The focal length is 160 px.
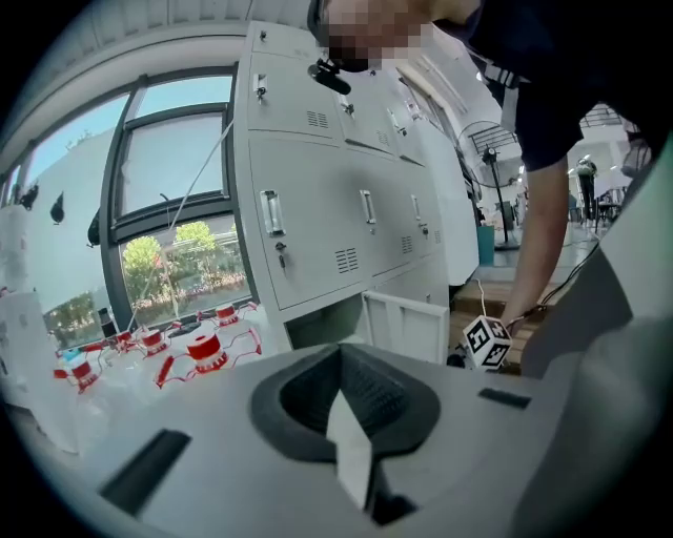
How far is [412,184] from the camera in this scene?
0.70 m

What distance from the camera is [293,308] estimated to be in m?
0.36

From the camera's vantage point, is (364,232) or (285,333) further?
(364,232)

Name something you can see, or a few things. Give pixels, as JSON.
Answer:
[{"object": "window", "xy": [179, 210]}]

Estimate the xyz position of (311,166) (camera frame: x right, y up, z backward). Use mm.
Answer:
(-72, 278, -386)

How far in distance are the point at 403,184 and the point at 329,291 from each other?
0.60 m

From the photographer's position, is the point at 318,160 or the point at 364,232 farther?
the point at 364,232

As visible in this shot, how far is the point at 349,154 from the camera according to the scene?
467mm

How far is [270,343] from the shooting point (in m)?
0.34

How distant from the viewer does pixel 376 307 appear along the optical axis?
471mm

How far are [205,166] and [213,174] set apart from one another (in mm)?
82

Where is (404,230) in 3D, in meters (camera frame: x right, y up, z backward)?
(0.286, 0.162, -0.645)

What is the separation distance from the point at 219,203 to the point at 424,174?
1.20 meters

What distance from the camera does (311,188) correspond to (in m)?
0.39

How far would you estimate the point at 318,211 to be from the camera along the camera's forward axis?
1.317 ft

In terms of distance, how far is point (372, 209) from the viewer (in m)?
0.53

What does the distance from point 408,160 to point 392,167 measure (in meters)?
0.18
